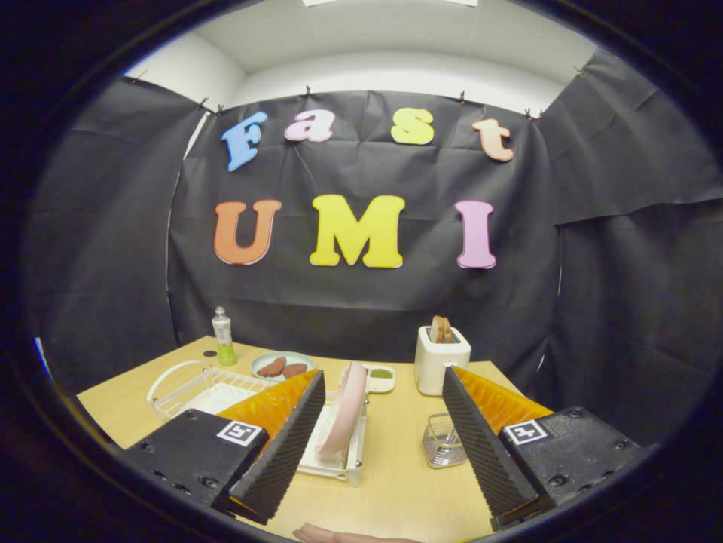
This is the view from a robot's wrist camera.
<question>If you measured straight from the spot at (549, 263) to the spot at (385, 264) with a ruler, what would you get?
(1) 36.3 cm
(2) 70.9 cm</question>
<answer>(2) 70.9 cm</answer>
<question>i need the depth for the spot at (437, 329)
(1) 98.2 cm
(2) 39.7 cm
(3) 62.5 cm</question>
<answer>(3) 62.5 cm</answer>
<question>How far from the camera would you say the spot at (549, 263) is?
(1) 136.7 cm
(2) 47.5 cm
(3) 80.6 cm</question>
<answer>(3) 80.6 cm</answer>
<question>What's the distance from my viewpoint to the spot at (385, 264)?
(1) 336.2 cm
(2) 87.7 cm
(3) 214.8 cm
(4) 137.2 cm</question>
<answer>(2) 87.7 cm</answer>
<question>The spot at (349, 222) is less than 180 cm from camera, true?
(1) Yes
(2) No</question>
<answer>(1) Yes</answer>
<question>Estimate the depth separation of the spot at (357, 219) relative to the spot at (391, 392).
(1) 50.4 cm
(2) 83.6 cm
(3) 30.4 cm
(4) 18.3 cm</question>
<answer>(3) 30.4 cm</answer>
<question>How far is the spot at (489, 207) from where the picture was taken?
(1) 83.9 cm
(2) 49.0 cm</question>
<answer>(1) 83.9 cm</answer>
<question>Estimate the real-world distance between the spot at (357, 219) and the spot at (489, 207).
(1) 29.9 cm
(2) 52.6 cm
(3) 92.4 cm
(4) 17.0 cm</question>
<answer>(2) 52.6 cm</answer>
